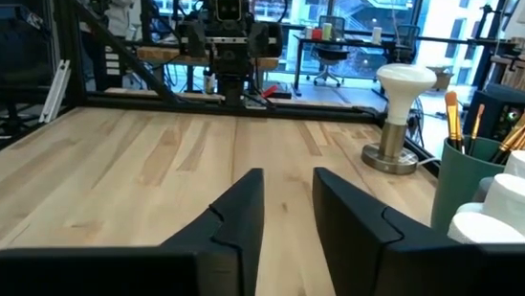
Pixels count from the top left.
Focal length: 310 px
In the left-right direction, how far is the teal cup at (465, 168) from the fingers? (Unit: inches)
Close to 7.6 inches right.

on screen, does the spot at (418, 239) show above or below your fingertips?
The spot at (418, 239) appears below the fingertips in the picture.

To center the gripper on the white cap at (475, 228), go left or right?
Right, as far as I can tell.

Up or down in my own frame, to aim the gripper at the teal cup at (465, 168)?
The gripper should go down.

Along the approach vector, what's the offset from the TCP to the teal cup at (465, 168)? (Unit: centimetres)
The teal cup at (465, 168): 18.9 centimetres.

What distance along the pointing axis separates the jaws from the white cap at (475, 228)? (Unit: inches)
2.0 inches more.

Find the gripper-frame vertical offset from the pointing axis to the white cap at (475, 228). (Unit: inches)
The gripper should go 2.2 inches down.

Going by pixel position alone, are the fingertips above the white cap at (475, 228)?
Yes.

